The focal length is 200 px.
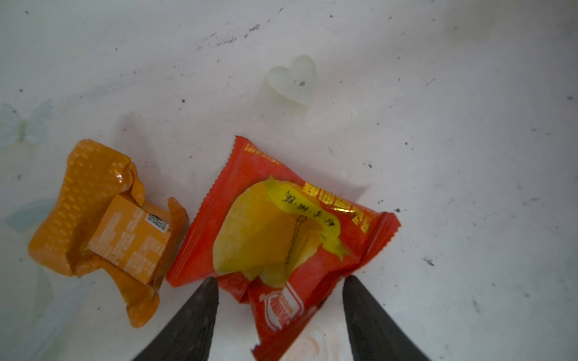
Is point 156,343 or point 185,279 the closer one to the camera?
point 156,343

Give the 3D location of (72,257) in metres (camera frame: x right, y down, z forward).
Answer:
(-0.109, 0.040, 0.105)

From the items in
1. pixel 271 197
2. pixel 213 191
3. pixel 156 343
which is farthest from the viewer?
pixel 213 191

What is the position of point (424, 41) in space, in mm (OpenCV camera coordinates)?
(100, -88, 143)

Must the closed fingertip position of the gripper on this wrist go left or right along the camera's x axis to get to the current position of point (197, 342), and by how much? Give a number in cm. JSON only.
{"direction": "left", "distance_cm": 3.3}

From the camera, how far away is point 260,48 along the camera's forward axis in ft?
0.489

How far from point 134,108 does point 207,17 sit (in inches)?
3.36

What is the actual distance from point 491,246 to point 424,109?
0.281 ft

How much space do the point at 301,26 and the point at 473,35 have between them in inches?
4.76

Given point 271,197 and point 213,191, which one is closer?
point 271,197

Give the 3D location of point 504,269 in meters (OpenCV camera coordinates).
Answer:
(0.126, 0.051, 0.115)

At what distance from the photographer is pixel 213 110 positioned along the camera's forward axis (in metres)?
0.142

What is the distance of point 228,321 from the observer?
11.8 centimetres

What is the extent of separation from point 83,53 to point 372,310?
0.808 ft

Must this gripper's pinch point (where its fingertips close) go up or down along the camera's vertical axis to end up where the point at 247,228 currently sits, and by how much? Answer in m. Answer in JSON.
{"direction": "up", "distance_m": 0.026}

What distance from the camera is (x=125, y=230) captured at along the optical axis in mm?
108

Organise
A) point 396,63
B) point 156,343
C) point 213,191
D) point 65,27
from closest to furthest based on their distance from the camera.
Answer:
point 156,343, point 213,191, point 396,63, point 65,27

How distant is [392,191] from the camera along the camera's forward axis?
12.6 centimetres

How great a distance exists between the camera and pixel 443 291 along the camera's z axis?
0.115 metres

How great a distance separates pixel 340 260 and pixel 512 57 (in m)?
0.178

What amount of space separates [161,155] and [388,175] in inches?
5.92

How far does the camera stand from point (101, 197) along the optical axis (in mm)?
110

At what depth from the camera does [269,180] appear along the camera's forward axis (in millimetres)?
104

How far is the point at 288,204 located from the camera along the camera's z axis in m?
0.095

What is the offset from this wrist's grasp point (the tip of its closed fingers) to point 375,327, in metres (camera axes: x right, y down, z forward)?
(0.030, -0.004, -0.029)

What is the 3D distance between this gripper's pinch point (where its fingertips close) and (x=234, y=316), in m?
0.045
